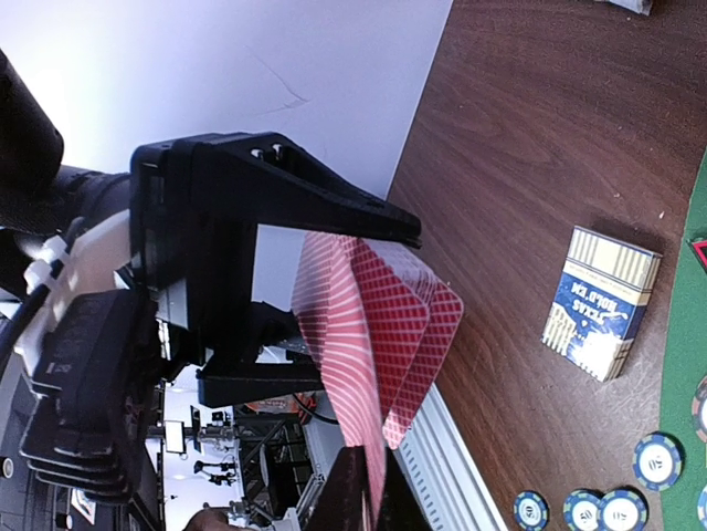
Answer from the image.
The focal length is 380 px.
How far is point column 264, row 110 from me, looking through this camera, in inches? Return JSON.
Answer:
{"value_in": 19.3}
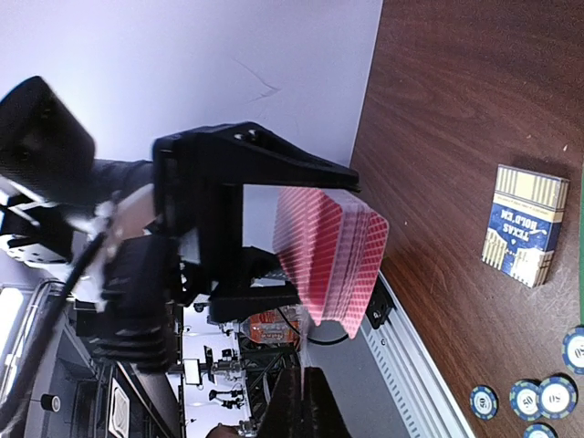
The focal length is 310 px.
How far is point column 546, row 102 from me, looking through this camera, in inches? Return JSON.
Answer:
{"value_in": 7.4}
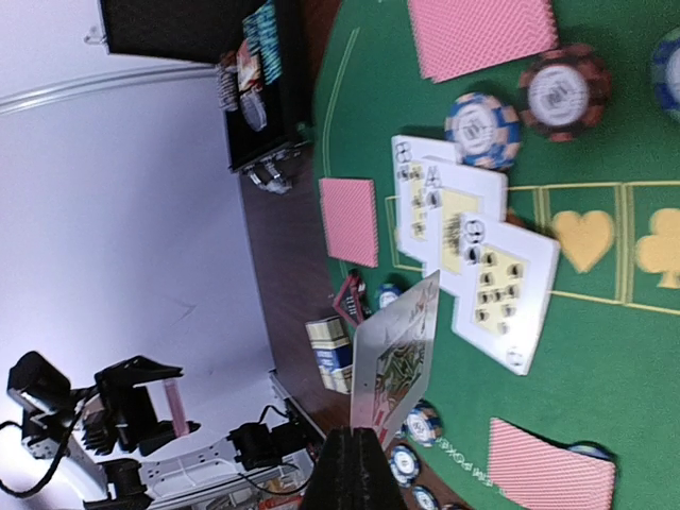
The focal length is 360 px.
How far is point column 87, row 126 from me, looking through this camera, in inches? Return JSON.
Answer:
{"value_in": 23.1}
